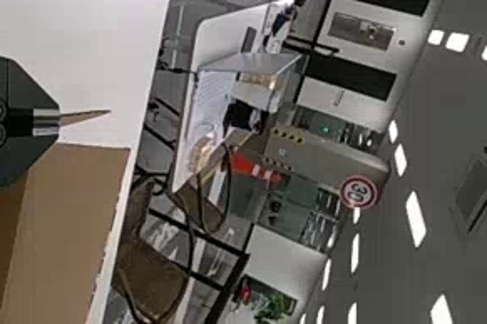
[request] Quick one: is the round sign under 2.2 feet wide?
A) Yes
B) No
[reply] A
